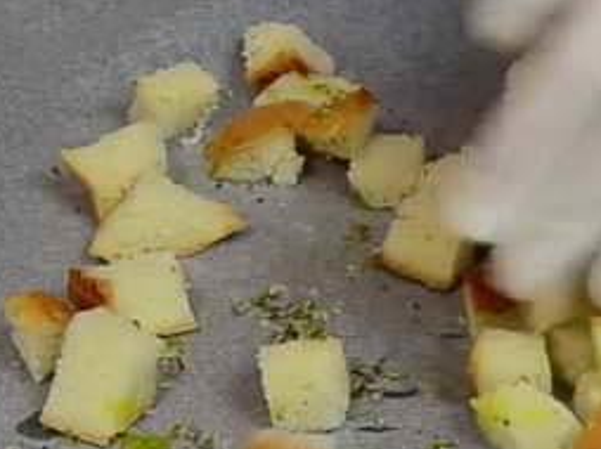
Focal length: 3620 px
**Question:** Where along the depth axis is the toasted bread cube seen at (164, 223), counting from the camera?
[1] 942 mm [2] 443 mm
**Answer:** 1

**Question:** Estimate how far from the lens the point at (375, 322) is.
[1] 1300 mm [2] 928 mm
**Answer:** 2

**Question:** How far from the camera would you say the point at (304, 270) is?
[1] 943 mm [2] 4127 mm [3] 1972 mm
**Answer:** 1

**Question:** How far off is the point at (415, 339) from whoever took this picture?
[1] 924 mm [2] 509 mm
**Answer:** 1

